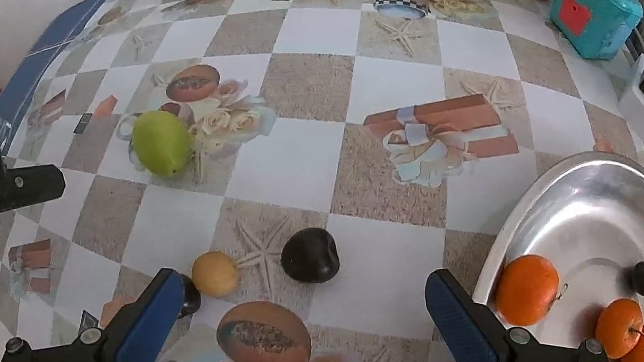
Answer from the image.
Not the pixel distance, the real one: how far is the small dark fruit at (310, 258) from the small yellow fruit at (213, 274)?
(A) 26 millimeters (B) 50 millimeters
B
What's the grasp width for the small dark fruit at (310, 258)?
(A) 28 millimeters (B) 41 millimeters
A
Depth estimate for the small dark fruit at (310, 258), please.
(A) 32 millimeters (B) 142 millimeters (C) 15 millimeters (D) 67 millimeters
B
